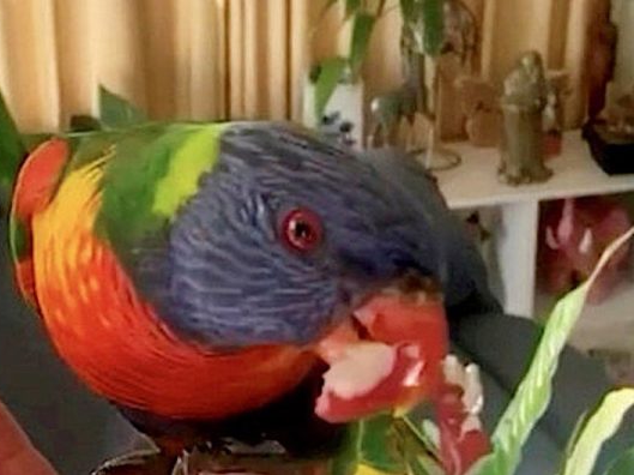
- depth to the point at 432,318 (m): 1.23
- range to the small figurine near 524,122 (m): 3.27
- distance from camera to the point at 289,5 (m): 3.33
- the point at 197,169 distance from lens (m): 1.26
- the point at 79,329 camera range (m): 1.28
